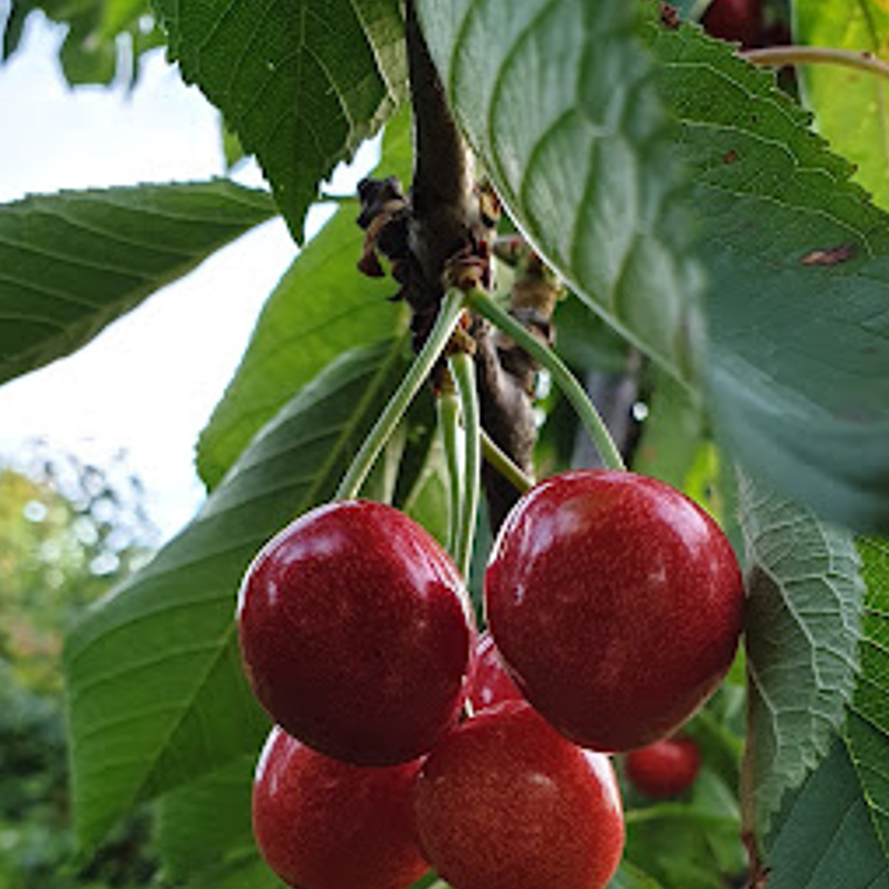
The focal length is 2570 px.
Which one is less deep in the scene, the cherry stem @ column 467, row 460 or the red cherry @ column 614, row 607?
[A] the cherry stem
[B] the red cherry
[B]
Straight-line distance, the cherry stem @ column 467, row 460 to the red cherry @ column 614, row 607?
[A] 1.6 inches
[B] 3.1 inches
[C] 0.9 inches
[A]
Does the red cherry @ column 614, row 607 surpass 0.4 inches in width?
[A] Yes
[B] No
[A]
